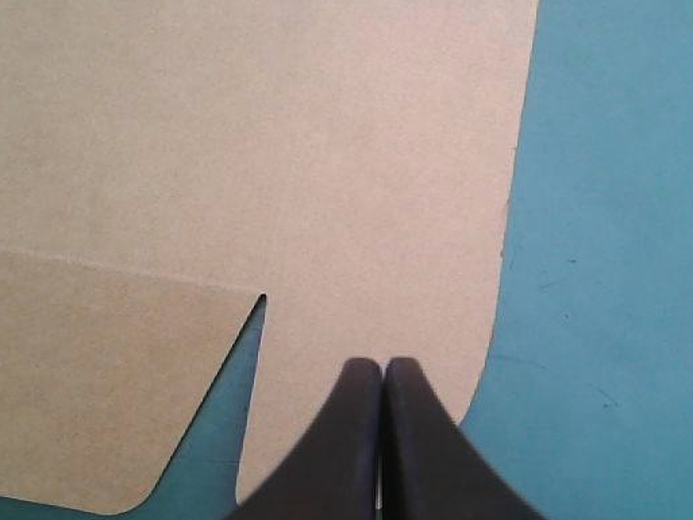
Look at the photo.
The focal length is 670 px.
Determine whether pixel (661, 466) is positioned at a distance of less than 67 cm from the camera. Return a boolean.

true

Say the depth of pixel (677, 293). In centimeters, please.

29.5 cm

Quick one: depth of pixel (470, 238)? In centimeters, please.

29.5 cm

